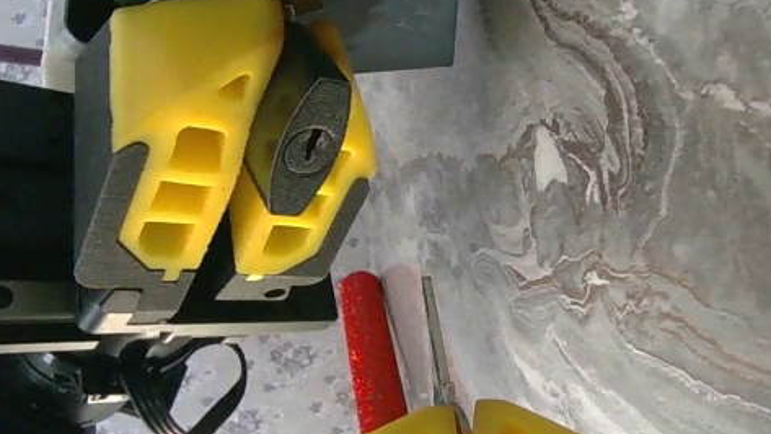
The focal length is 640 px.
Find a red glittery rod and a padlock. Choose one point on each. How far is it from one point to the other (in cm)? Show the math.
Red glittery rod: at (374, 353), depth ≈ 52.3 cm
Padlock: at (305, 141), depth ≈ 12.6 cm
Gap in the image plane ≈ 14.3 cm
Depth gap = 52.3 - 12.6 = 39.7 cm
Total distance = √(gap in the image plane² + depth gap²) = √(14.3² + 39.7²) = 42.2 cm
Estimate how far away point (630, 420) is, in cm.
14.8
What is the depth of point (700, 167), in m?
0.11
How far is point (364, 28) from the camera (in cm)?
16.7
